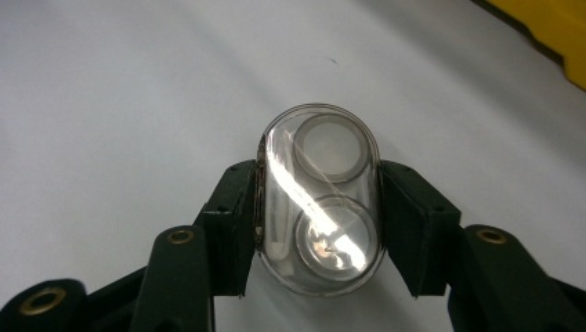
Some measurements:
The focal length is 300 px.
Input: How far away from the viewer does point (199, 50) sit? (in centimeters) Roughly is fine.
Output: 16 cm
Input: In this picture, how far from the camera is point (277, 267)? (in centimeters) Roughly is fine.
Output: 8 cm
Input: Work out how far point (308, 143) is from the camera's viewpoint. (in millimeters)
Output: 84 mm
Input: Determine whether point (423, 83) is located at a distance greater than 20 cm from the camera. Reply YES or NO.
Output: NO
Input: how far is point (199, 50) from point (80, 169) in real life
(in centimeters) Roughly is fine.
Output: 8 cm
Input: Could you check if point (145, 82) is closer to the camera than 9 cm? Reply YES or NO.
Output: NO
